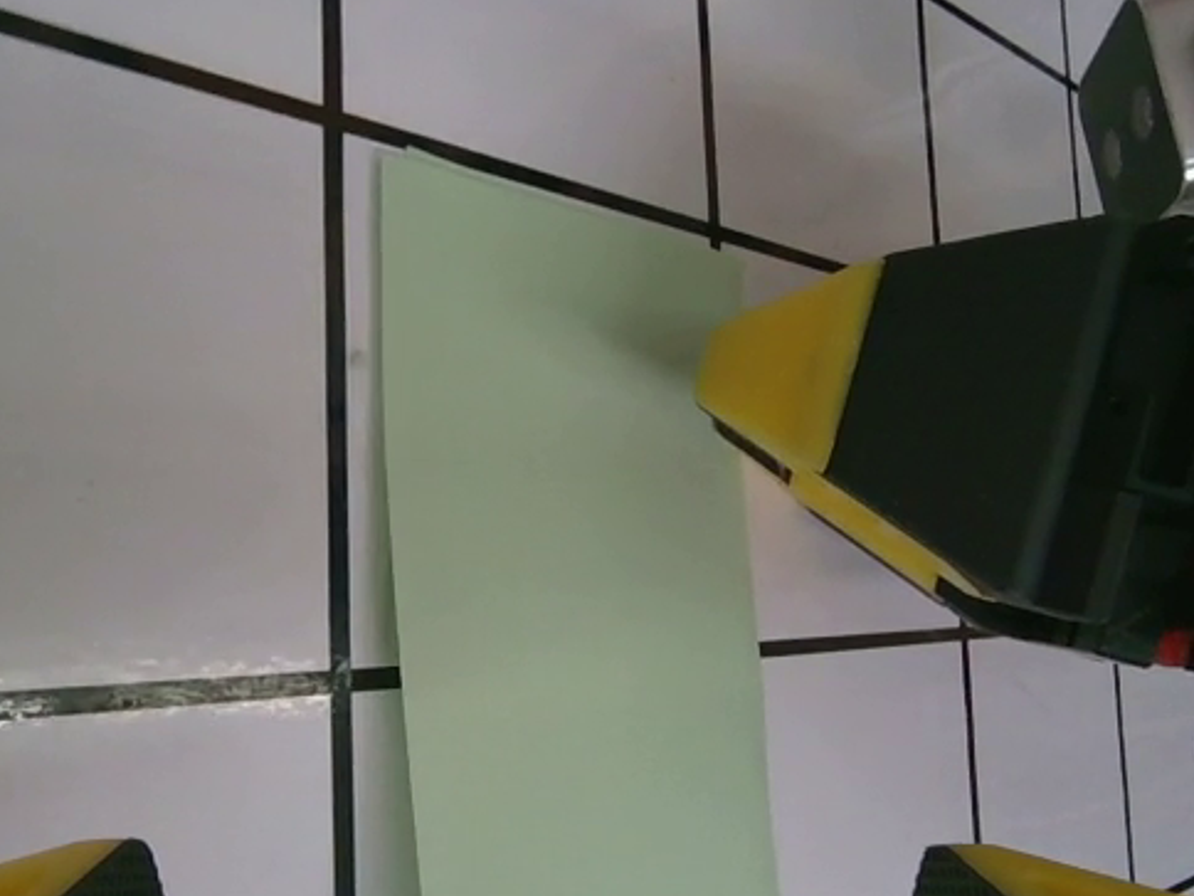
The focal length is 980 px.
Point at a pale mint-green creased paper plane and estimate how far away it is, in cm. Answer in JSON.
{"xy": [568, 534], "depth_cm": 19.9}
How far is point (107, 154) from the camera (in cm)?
15.0
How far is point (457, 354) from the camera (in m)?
0.186
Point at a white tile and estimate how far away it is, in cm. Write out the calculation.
Position in the image: (30, 344)
Edges: (32, 50), (32, 684)
Apparent size = 684 − 50 = 634 px
Actual size ≈ 9.4 cm
Depth = focal length × actual size / apparent size = 980 × 9.4 / 634 = 14.5 cm
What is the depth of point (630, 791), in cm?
20.3
